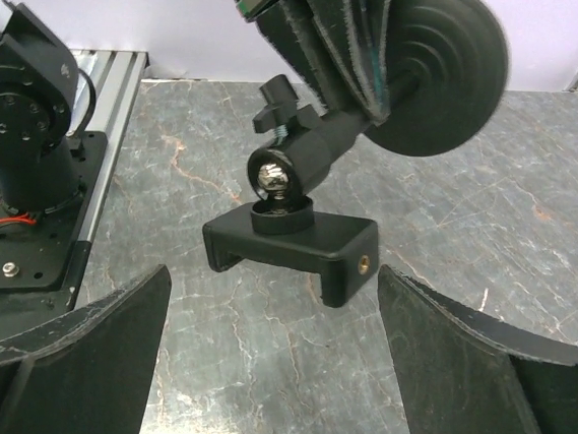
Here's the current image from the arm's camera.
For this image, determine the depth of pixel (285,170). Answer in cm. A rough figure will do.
Depth: 16 cm.
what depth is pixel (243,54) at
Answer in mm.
Somewhere near 597 mm.
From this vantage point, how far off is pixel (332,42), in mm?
About 195 mm.
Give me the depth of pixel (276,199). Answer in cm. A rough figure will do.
Roughly 16 cm from the viewpoint.
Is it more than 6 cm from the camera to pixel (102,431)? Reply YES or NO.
YES.
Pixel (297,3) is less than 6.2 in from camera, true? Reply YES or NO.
NO.
